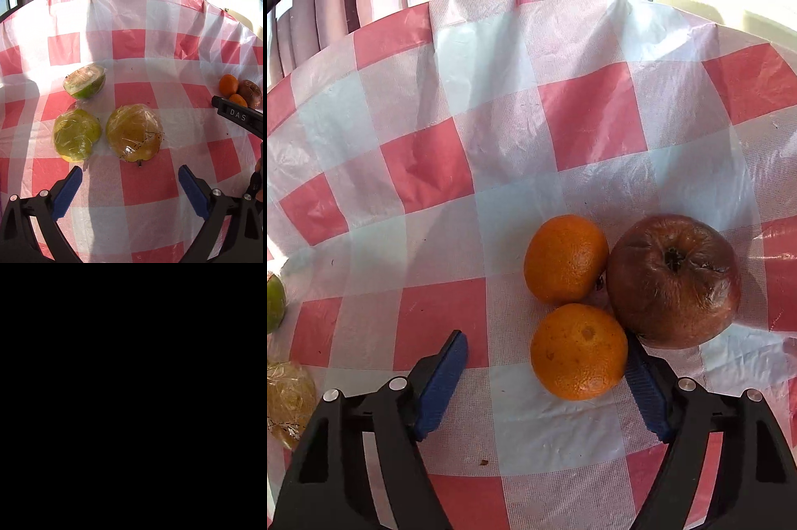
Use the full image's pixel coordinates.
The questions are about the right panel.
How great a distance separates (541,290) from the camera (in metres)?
0.120

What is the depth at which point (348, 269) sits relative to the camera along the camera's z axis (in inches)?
6.34

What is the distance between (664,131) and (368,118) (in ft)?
0.586

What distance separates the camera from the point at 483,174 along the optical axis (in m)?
0.151

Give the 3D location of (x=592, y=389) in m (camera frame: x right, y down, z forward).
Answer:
(0.023, 0.048, 0.087)

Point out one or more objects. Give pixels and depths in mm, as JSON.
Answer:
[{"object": "brown wrinkled apple", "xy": [672, 281], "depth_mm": 82}]

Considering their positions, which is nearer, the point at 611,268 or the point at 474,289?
the point at 611,268

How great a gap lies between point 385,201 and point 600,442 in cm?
19.8

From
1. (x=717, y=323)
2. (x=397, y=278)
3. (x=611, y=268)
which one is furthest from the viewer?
(x=397, y=278)

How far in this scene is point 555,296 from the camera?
0.381 feet

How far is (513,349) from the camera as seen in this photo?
12.3 cm

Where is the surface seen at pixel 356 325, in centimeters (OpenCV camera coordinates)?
(-11.6, 3.9, 13.3)

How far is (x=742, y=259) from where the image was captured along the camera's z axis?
95mm

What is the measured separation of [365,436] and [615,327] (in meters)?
0.142

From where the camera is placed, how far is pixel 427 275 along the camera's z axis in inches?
6.06

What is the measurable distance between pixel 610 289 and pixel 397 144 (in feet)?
0.496

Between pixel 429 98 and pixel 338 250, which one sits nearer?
pixel 429 98

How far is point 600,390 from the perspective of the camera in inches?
3.46
